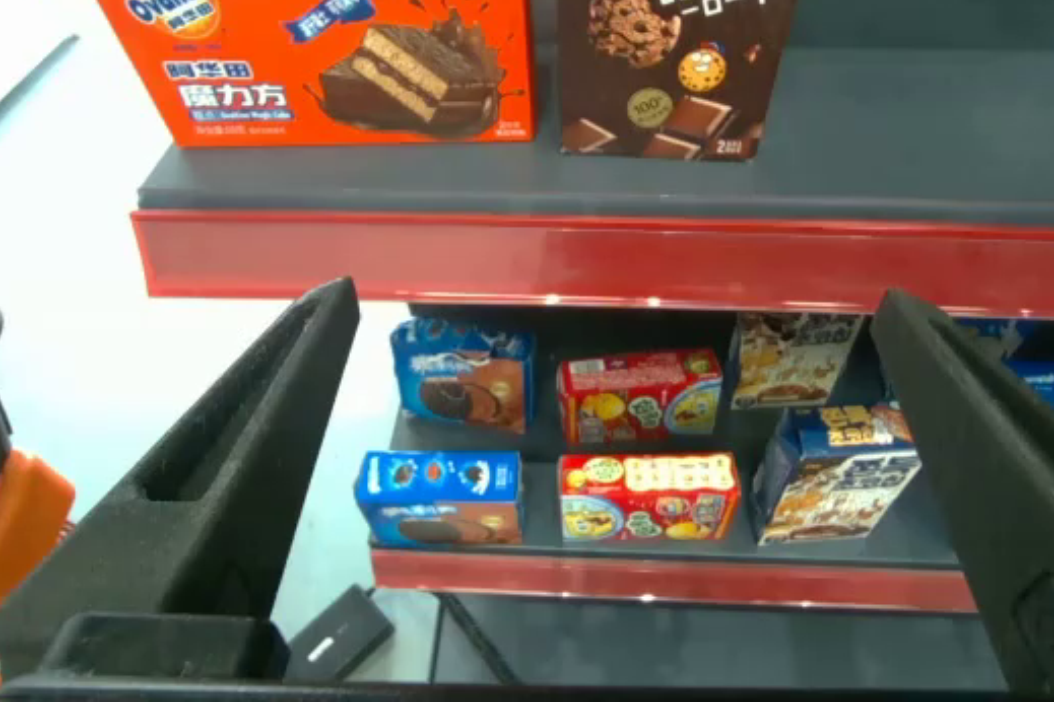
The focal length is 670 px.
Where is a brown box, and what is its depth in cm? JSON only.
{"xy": [675, 63], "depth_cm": 18.0}
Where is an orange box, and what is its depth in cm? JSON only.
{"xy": [319, 53], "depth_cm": 18.8}
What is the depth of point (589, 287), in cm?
19.9
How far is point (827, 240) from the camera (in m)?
0.191
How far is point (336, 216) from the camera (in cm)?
19.5
